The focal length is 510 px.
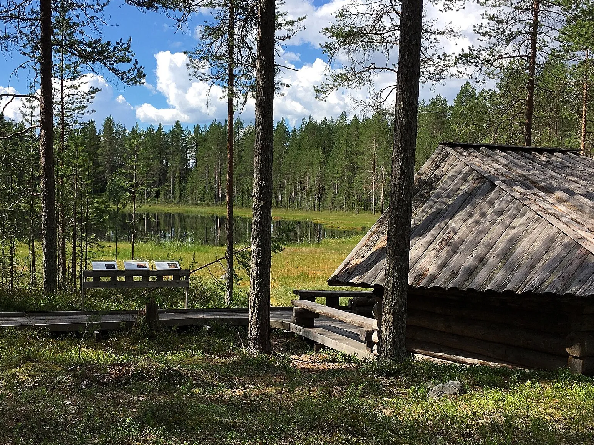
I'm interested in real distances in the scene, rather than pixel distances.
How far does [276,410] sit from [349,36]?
8.36m

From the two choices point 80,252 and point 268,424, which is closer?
point 268,424

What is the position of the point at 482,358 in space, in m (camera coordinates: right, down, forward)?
(3.80, 2.80, 10.54)

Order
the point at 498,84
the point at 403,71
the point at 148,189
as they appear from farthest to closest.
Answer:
the point at 148,189 → the point at 498,84 → the point at 403,71

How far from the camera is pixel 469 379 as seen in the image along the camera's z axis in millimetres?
8142

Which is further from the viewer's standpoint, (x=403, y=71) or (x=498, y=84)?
(x=498, y=84)

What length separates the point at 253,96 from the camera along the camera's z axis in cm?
1306

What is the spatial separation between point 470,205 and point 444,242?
1.22 metres

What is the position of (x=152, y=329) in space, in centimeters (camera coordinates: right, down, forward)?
(-355, 262, 1226)

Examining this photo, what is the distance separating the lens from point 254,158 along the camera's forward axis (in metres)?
10.2

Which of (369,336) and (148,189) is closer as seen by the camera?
(369,336)

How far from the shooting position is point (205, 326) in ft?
44.3

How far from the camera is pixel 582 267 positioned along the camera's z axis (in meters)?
8.62

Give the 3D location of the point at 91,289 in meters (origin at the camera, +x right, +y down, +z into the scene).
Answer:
(-7.04, 2.31, 17.05)

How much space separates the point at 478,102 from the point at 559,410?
28095 millimetres

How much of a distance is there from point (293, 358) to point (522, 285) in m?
4.99

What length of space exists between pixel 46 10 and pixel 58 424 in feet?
42.1

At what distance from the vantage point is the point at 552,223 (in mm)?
9745

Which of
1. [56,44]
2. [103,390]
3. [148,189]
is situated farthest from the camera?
[148,189]

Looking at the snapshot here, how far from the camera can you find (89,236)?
24902mm

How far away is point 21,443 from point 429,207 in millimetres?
9546

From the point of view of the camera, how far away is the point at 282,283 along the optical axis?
26.1 metres

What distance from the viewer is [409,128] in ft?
29.6
